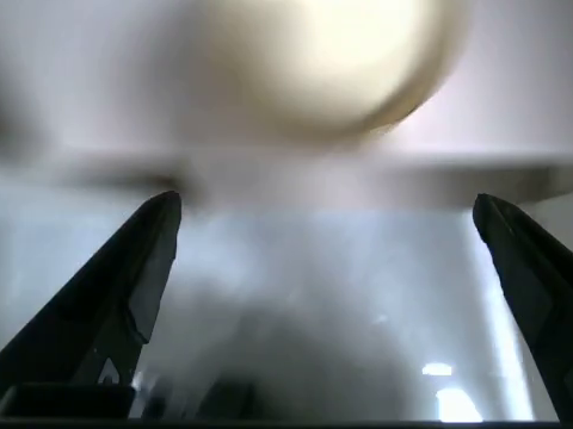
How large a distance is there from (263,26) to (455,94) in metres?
0.131

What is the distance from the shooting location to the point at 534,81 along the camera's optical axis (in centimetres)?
22.0

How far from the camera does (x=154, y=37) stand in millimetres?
274

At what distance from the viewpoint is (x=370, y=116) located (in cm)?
24.3

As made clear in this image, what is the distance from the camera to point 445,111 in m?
0.228

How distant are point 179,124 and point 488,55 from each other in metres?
0.197

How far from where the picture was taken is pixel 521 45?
224 mm

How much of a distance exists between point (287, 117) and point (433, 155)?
0.094 meters

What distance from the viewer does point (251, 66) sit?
0.851 feet

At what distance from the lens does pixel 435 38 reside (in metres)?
0.235

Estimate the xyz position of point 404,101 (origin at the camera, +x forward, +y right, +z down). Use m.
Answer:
(0.238, 0.073, -0.070)

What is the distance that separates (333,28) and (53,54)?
192 millimetres

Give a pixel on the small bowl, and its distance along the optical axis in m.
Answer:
[338,54], 0.247 m

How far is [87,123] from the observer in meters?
0.276

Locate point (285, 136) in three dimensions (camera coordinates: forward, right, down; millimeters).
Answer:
(253, 0, -50)
